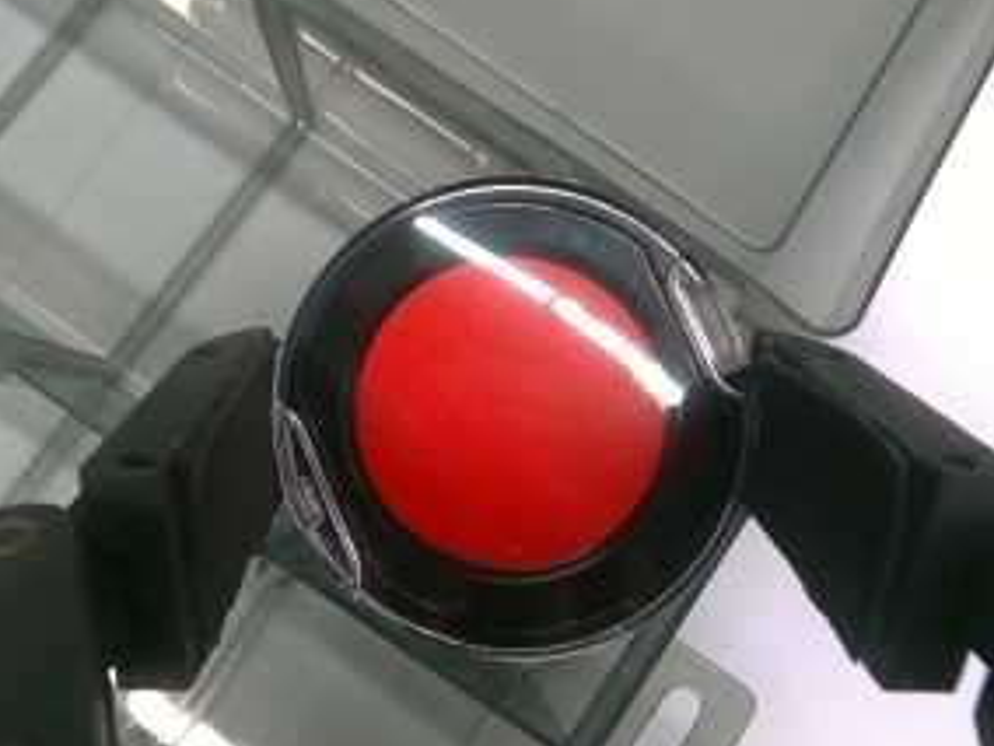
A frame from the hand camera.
If an editor dragged the two together until they overlapped, respecting occlusion by depth, which of the lid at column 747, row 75 or the red disc would stay fully visible? The red disc.
In a 1x2 grid whose cells are indexed by increasing x, which cell contains the lid, column 1 or column 0? Column 1.
Were the lid and the red disc swapped, would the camera then see the lid to the right or left of the red disc? Left.
